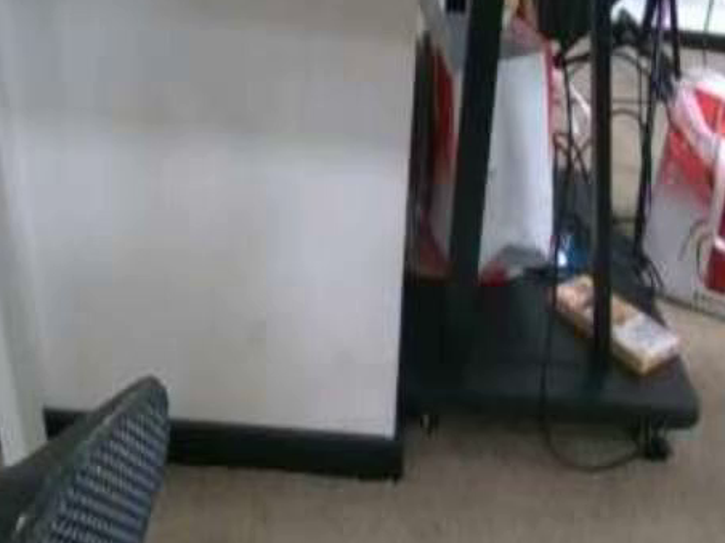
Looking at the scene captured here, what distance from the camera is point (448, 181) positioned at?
3.651 ft

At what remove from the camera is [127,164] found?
870 millimetres

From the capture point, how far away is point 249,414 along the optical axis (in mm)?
975

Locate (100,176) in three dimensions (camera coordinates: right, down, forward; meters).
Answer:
(-0.282, -0.075, 0.876)

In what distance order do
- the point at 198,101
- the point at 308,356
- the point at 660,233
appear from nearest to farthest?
the point at 198,101 → the point at 308,356 → the point at 660,233

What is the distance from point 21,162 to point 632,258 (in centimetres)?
95.0

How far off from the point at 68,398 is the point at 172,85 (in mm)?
338

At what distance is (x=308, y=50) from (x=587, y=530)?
0.543 m

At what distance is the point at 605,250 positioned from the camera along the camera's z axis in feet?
3.290

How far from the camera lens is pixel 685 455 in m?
1.060

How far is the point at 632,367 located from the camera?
1063 millimetres

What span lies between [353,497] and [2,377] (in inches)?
16.11

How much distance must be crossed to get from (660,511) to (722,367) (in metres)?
0.344

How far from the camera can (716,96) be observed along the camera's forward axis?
127.7cm

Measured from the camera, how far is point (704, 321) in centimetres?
133.1

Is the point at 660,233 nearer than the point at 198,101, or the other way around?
the point at 198,101

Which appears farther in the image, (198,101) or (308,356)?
(308,356)

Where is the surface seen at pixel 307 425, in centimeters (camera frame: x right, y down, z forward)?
(-6.6, 14.6, 97.7)

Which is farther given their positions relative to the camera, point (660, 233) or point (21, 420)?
point (660, 233)

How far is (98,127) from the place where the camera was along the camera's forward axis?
85.7cm

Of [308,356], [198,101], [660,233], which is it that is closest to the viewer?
[198,101]

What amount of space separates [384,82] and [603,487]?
1.636 feet

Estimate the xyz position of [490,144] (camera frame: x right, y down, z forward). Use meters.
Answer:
(0.176, -0.126, 1.056)
